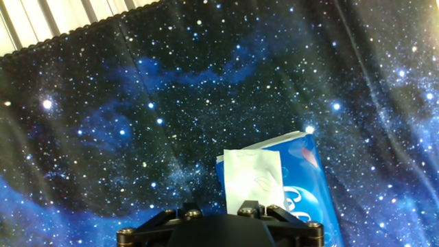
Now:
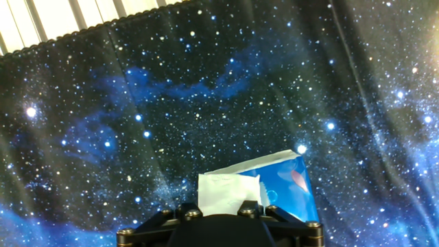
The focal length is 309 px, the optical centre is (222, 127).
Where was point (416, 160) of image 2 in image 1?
[421, 136]
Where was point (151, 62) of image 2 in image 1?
[160, 51]
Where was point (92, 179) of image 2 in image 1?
[108, 167]
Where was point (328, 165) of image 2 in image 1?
[335, 144]
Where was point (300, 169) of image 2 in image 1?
[309, 146]
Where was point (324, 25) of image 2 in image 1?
[325, 9]
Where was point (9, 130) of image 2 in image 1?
[27, 122]
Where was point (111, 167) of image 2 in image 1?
[127, 155]
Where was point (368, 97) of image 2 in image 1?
[371, 76]
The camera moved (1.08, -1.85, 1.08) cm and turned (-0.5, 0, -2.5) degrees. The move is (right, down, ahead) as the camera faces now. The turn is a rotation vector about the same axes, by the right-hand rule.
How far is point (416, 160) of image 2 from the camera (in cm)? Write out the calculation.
Match in image 1: (421, 136)
Lens distortion: small
With the camera's turn undone = (421, 136) rotated by (0.5, 0, 2.5) degrees = (420, 142)
Shift in y = 142 - 160 = -18 px
Pixels from centre = 142 - 127 = 15 px
Depth = (focal length × move down - pixels from centre × move ahead) / shift = (309 × (-1.85) - 15 × 1.08) / (-18) = (-571.65 - 16.2) / (-18) = -587.85 / (-18) = 32.7 cm
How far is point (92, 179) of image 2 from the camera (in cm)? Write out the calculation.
Match in image 1: (108, 167)
Lens distortion: small
With the camera's turn undone = (108, 167) rotated by (0.5, 0, 2.5) degrees = (107, 159)
Shift in y = 159 - 179 = -20 px
Pixels from centre = 159 - 127 = 32 px
Depth = (focal length × move down - pixels from centre × move ahead) / shift = (309 × (-1.85) - 32 × 1.08) / (-20) = (-571.65 - 34.56) / (-20) = -606.21 / (-20) = 30.3 cm
